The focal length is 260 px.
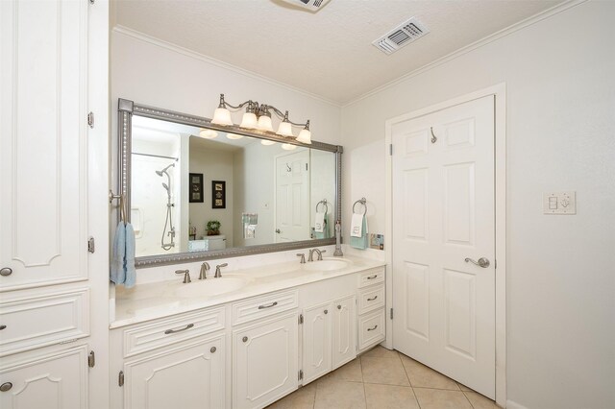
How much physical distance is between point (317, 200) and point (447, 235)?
4.07ft

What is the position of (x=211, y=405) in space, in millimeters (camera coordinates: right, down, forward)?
(-529, 1114, 1428)

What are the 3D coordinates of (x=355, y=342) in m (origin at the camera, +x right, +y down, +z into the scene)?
(0.40, 1.16, 2.16)

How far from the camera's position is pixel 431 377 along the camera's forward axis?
6.72 feet

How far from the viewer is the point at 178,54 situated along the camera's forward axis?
73.7 inches

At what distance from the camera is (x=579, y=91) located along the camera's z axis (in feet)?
4.76

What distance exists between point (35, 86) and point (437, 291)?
2.65m

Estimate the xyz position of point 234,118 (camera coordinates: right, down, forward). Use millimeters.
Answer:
(-604, -716, 2148)

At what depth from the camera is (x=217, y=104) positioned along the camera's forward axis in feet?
6.73

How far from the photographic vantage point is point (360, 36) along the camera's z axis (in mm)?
1759

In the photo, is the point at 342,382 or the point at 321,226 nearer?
the point at 342,382

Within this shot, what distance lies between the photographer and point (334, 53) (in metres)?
1.94

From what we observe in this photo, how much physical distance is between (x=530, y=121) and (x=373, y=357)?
7.16 ft

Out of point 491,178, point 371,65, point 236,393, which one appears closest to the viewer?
point 236,393

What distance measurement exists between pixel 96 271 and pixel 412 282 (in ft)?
7.24

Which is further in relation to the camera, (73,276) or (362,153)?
(362,153)

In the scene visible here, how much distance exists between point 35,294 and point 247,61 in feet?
6.25

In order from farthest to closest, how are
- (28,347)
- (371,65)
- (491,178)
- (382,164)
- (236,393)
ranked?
(382,164)
(371,65)
(491,178)
(236,393)
(28,347)

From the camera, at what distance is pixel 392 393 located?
1.89 metres

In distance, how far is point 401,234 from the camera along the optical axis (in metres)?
2.35

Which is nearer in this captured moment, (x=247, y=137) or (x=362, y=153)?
(x=247, y=137)

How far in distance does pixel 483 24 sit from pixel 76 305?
2.70 metres

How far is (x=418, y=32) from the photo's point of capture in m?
1.71
